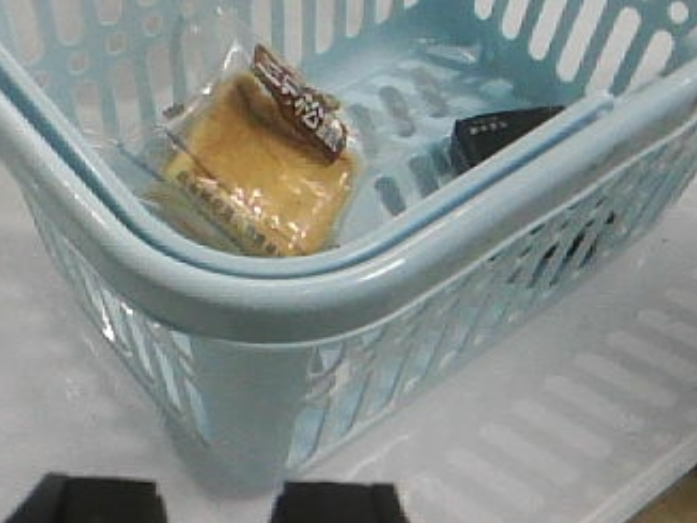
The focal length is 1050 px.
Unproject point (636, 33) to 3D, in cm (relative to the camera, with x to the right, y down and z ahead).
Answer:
(12.6, -10.1, 49.1)

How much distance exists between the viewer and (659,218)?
511 mm

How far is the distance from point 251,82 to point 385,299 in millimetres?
199

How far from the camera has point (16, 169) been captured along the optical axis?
28.6 cm

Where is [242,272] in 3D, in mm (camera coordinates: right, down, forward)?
(-26, 3, 256)

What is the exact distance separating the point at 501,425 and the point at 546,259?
0.076m

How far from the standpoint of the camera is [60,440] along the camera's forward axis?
42.7 centimetres

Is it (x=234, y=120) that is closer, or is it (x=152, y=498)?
(x=152, y=498)

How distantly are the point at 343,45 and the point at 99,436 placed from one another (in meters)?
0.238

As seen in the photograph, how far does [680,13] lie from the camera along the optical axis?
470 mm

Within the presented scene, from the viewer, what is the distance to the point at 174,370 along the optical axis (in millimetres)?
367

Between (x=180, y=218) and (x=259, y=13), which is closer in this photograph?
(x=180, y=218)

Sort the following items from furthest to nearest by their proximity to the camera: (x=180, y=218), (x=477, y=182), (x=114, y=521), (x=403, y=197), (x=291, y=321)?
(x=403, y=197) > (x=180, y=218) > (x=477, y=182) > (x=291, y=321) > (x=114, y=521)

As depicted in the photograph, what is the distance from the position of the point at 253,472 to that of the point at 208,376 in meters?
0.076

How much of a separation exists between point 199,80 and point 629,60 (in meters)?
0.194

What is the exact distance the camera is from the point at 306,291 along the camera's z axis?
253mm

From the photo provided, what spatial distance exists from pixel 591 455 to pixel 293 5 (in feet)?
0.796

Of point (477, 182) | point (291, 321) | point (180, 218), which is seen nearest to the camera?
point (291, 321)

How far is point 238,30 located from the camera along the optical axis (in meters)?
0.485

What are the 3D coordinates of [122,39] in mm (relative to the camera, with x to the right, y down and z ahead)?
(-95, -94, 440)

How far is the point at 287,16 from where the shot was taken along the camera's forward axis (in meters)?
0.502

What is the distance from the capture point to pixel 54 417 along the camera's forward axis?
43.3cm

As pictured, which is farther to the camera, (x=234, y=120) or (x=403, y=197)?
(x=403, y=197)
